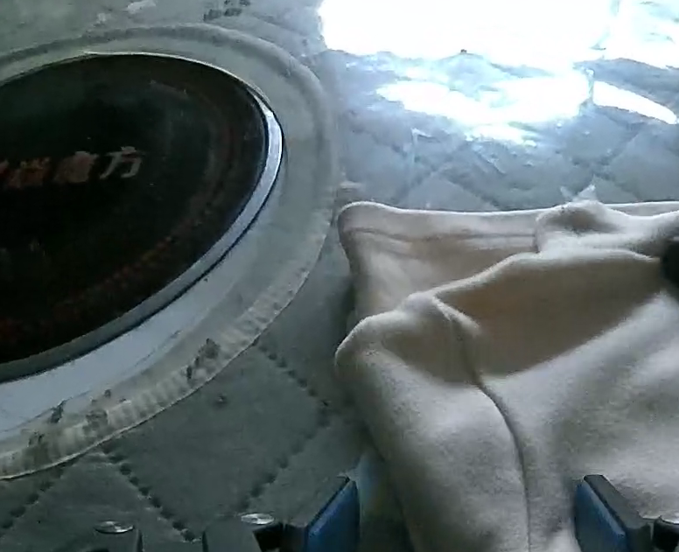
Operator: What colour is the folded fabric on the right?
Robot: The folded fabric is cream.
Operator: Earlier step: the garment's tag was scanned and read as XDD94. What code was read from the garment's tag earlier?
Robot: XDD94
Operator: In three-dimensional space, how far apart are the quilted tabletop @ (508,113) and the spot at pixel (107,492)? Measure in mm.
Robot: Roughly 247 millimetres.
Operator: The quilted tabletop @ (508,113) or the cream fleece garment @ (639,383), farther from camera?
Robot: the quilted tabletop
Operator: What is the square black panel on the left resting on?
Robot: The black panel is round rather than square, and it rests on a clear-edged mat over the quilted surface.
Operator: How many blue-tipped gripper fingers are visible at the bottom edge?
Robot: Two gripper fingers.
